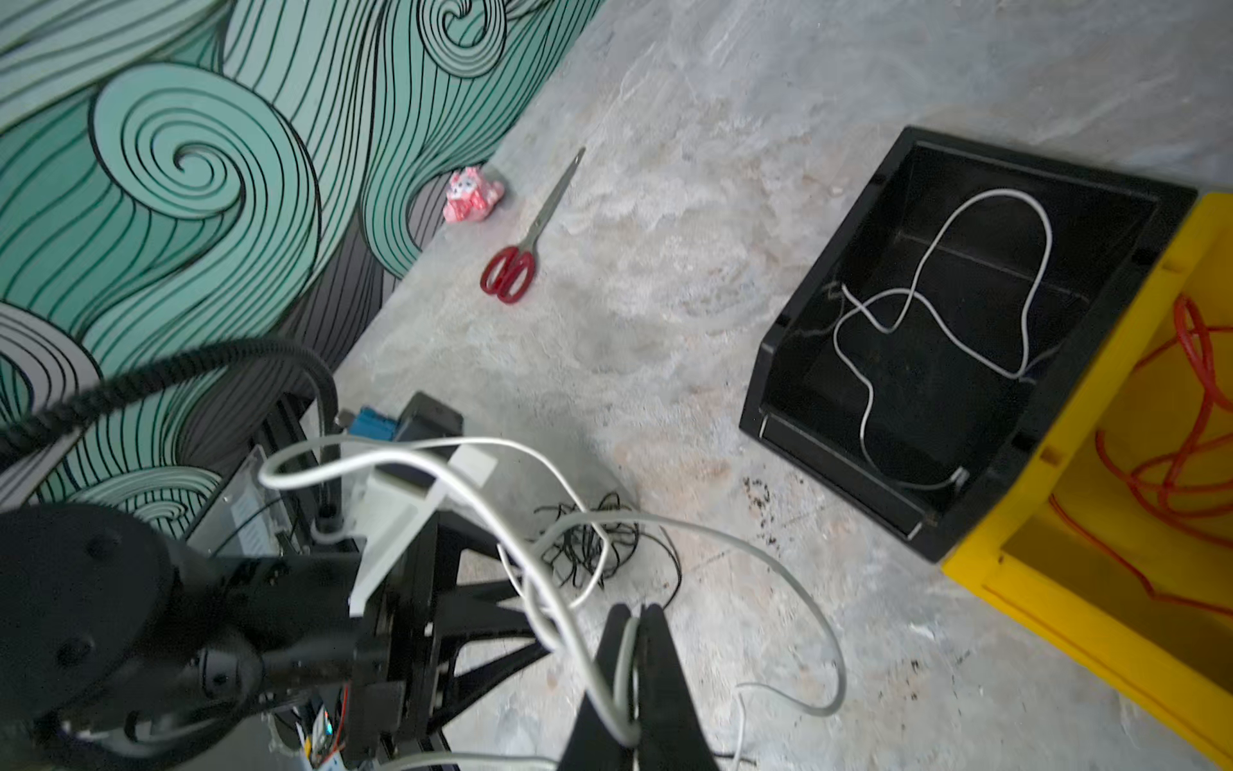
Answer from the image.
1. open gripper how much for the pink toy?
2 inches
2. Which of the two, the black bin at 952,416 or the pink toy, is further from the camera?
the pink toy
